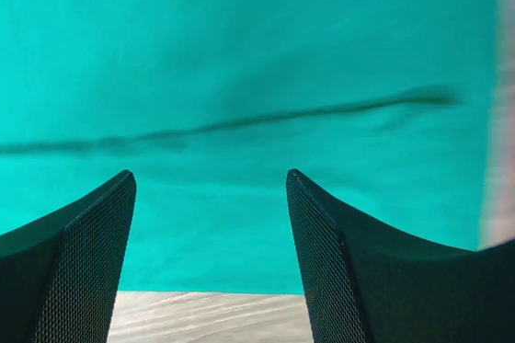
What's the z-distance of the green cloth at pixel (83, 25) from the camera in inches?
approximately 7.7 in
Where's the green cloth at pixel (83, 25) relative to the claw, left or right?
left
